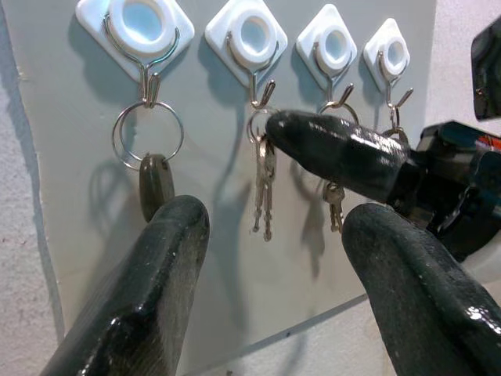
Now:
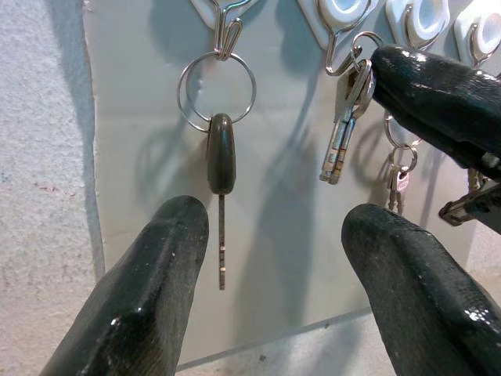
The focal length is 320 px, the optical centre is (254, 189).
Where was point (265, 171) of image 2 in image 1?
[206, 200]
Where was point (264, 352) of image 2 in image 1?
[230, 367]
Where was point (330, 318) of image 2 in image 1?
[289, 327]
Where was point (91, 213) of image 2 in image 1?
[44, 257]
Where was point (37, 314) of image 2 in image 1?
out of view
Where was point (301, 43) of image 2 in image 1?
[224, 84]
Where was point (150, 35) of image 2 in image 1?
[83, 94]
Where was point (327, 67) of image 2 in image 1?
[253, 102]
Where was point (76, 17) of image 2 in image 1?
[11, 86]
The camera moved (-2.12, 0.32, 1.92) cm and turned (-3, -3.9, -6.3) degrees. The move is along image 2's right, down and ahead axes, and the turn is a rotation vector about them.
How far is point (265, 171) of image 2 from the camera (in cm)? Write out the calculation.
Match in image 1: (206, 200)
Lens distortion: small
Without the rotation = (206, 200) rotated by (3, 3.9, 6.3) degrees = (228, 179)
Shift in x = 228 − 265 = -37 px
Pixels from centre = 228 − 254 = -26 px
Depth = (focal length × move right − pixels from centre × move ahead) ÷ shift = (320 × (-2.12) − (-26) × 1.92) ÷ (-37) = (-678.4 − (-49.92)) ÷ (-37) = -628.48 ÷ (-37) = 17.0 cm
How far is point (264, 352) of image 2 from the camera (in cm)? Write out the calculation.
Match in image 1: (230, 367)
Lens distortion: small
Without the rotation = (230, 367) rotated by (3, 3.9, 6.3) degrees = (234, 343)
Shift in x = 234 − 264 = -30 px
Pixels from centre = 234 − 254 = -20 px
Depth = (focal length × move right − pixels from centre × move ahead) ÷ shift = (320 × (-2.12) − (-20) × 1.92) ÷ (-30) = (-678.4 − (-38.4)) ÷ (-30) = -640 ÷ (-30) = 21.3 cm
